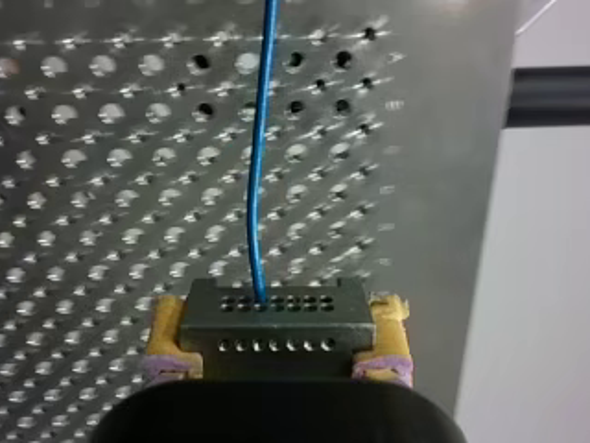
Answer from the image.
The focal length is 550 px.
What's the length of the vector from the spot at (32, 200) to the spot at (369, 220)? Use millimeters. 159 mm
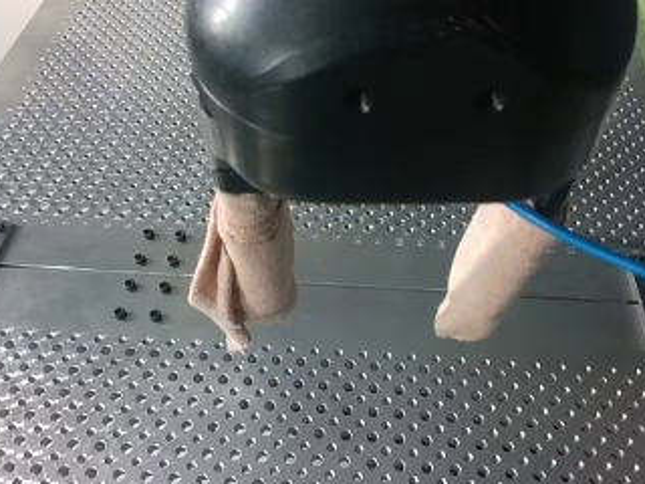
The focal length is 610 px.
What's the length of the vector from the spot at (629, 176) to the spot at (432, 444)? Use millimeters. 369 mm
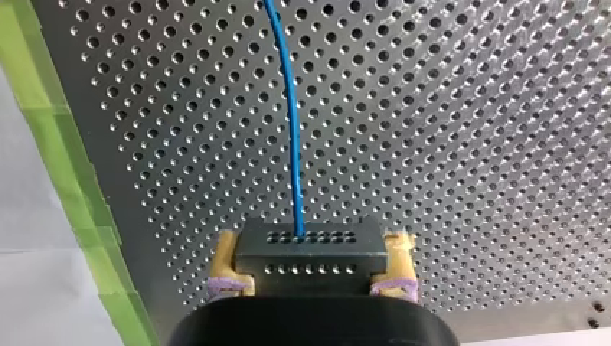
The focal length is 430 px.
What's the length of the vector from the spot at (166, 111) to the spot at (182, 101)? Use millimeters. 18 mm
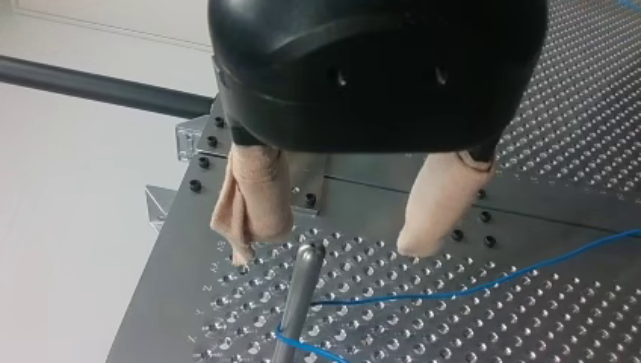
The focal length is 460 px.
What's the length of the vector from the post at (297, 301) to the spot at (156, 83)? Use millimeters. 1502 mm
